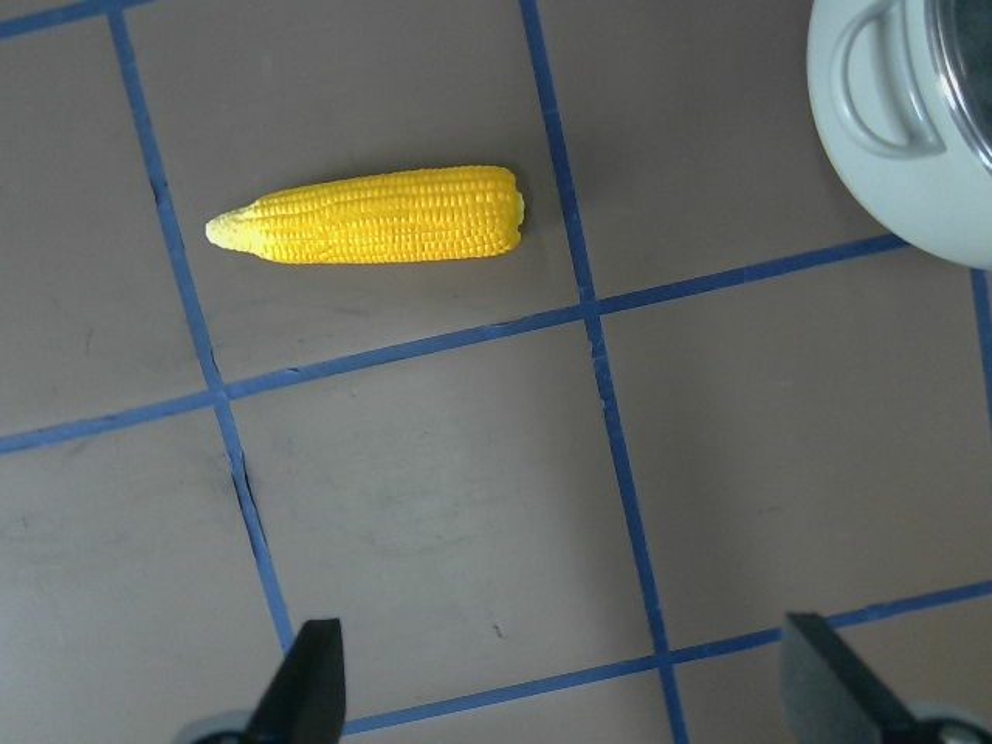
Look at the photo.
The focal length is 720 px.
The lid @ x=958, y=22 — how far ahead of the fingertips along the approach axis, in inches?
Something like 6.3in.

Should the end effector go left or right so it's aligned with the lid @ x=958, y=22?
Right, I think.

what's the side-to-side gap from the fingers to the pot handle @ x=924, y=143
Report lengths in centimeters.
Just about 17.6cm right.

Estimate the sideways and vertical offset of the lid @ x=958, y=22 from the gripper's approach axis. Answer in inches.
It's 7.1in right and 7.5in up.

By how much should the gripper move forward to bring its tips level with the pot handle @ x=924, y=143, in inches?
6.7in in the pointing direction.

